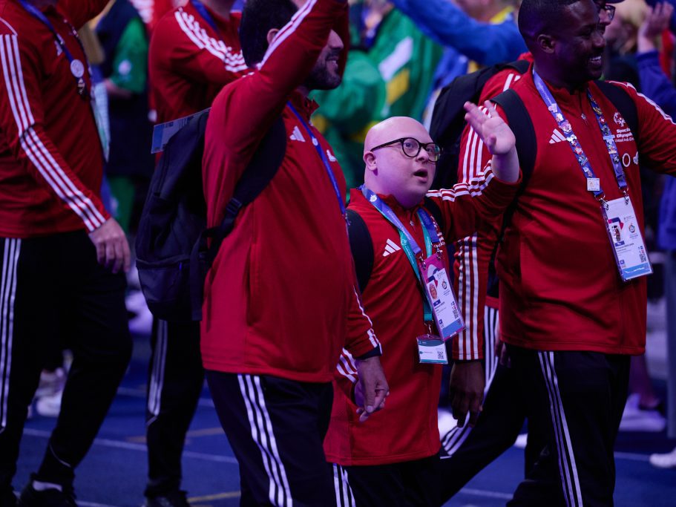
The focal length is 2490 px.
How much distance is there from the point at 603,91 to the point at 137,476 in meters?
4.31

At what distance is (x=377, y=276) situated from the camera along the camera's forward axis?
771 cm

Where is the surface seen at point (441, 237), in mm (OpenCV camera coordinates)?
(335, -53, 8030)

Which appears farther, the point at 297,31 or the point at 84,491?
the point at 84,491

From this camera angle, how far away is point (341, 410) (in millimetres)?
7680

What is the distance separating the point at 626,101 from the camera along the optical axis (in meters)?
8.23

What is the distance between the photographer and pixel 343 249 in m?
6.75

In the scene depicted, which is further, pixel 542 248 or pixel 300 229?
pixel 542 248

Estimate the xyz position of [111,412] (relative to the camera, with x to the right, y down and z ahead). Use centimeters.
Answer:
(-134, 94, 1475)

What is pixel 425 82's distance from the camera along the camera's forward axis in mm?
17045

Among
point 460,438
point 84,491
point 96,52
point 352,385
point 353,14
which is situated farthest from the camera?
point 353,14

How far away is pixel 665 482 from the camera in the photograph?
470 inches

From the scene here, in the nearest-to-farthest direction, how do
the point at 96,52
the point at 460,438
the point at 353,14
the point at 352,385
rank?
the point at 352,385
the point at 460,438
the point at 96,52
the point at 353,14

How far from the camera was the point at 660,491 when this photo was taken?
458 inches

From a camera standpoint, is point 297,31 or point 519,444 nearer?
point 297,31

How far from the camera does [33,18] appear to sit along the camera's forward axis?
30.7 ft

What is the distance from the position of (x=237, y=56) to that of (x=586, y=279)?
8.86 feet

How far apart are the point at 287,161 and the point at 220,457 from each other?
623cm

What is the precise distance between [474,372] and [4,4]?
2.50 m

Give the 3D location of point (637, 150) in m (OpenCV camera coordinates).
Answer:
(0.97, -0.34, 8.11)

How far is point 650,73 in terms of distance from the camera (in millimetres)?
11598

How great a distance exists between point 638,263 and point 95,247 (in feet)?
8.16

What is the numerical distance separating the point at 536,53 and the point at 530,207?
0.55 meters
